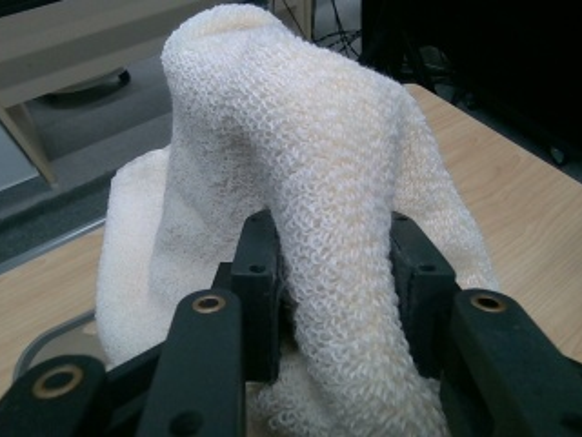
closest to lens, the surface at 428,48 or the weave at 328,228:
the weave at 328,228
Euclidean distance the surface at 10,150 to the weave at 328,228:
1570 mm
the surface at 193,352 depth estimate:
60 mm
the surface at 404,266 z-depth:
82 mm
